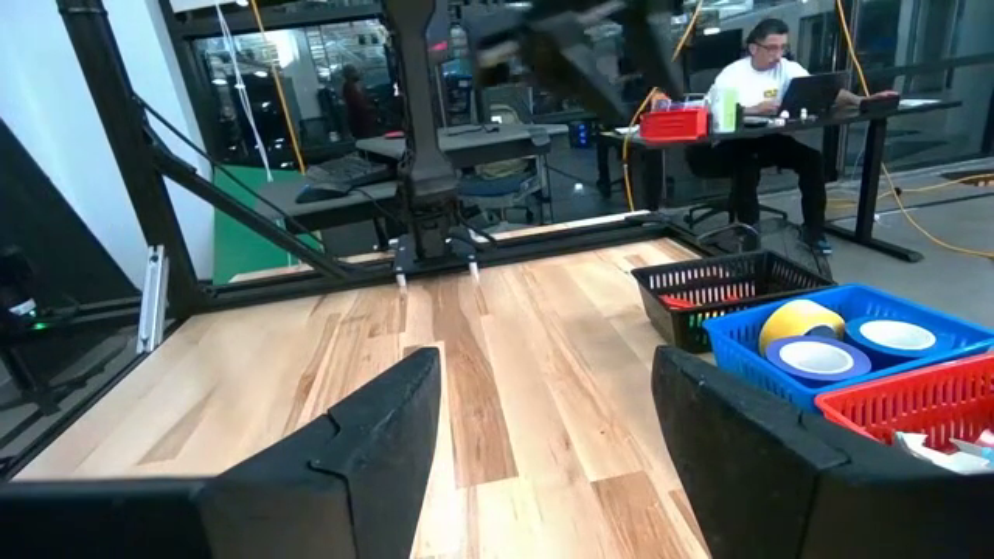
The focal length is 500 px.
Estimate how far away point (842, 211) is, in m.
3.377
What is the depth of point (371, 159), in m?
1.274
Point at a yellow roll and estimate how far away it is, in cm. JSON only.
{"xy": [802, 319], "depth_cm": 37.9}
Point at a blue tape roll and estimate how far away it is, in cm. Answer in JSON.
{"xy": [895, 342], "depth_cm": 34.5}
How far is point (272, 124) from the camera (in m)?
3.059
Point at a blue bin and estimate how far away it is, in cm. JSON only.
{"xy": [854, 300], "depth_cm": 41.7}
